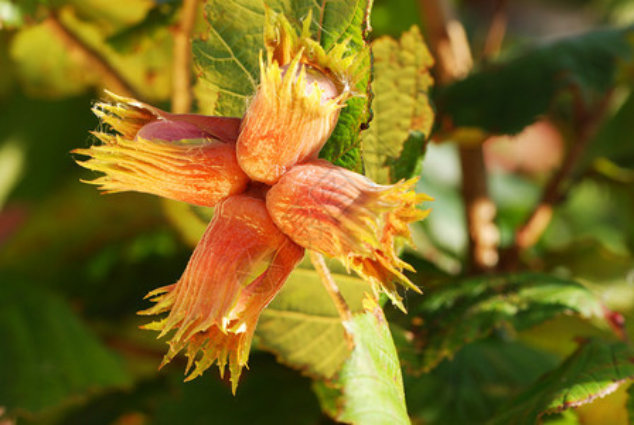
Looking through the camera, the green leaf near x=496, y=309 is about 27.6 cm away.
The depth of the twig near x=558, y=179 minus the depth of the orange husk near x=225, y=288 comes out to 14.7 cm.
The depth of pixel x=133, y=289 minus the depth of the yellow-green leaf near x=396, y=101 comes out to 13.2 cm.
